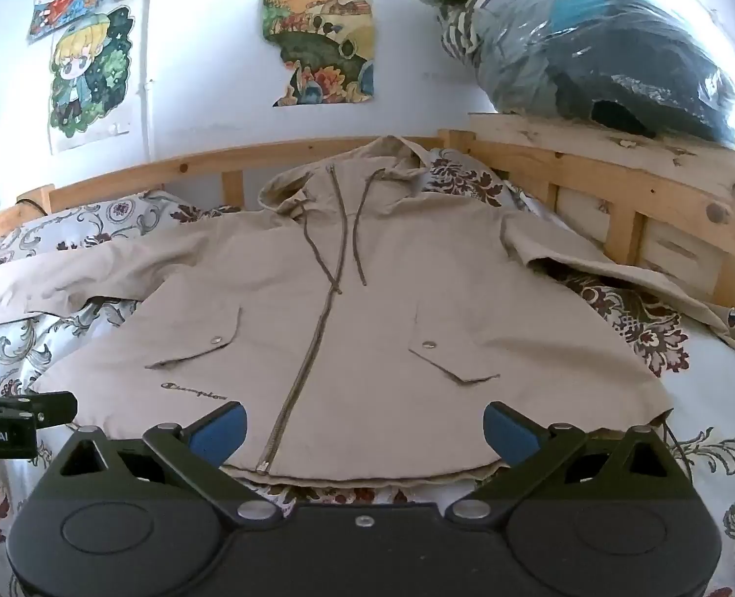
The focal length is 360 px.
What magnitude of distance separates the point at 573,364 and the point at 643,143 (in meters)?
0.359

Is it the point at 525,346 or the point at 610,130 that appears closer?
the point at 525,346

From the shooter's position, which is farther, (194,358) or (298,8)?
(298,8)

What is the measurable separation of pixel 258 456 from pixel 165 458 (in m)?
0.204

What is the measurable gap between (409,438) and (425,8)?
98.3 cm

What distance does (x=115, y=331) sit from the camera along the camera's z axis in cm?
39.6

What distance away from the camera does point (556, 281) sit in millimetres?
346

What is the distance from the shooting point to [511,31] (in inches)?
17.60

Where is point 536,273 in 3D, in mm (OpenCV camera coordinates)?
(189, -29, 377)

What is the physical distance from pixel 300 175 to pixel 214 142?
27.6 cm

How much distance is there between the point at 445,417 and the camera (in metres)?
0.276

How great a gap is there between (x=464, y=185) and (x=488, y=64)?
0.242m

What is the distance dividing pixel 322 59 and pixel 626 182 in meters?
0.709

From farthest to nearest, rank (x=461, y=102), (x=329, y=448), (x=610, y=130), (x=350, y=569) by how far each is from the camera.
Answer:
(x=461, y=102), (x=610, y=130), (x=329, y=448), (x=350, y=569)

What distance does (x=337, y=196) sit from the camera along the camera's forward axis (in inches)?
24.36

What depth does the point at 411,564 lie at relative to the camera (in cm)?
4.1

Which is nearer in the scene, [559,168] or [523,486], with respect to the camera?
[523,486]

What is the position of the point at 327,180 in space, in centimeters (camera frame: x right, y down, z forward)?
(-7.1, -21.1, 62.8)

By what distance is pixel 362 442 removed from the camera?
26.2cm

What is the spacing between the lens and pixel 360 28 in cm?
71.9

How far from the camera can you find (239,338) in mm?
417

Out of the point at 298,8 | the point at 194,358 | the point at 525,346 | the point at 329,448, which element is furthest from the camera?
the point at 298,8

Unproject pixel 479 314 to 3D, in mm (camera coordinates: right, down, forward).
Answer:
(125, 18, 395)
